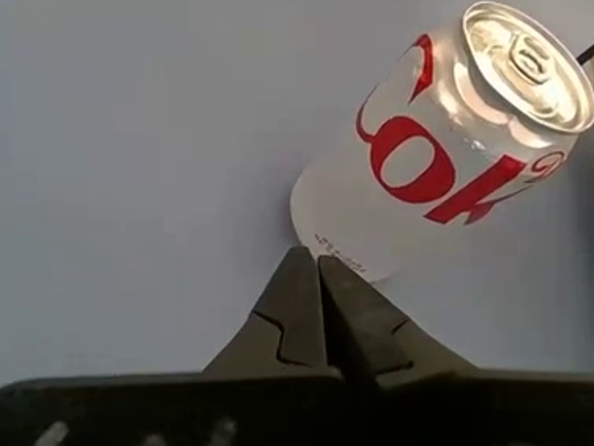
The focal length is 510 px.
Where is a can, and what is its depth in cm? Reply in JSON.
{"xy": [476, 115], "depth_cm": 15.9}
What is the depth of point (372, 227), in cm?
20.5
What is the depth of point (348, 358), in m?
0.07
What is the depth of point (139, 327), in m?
0.20
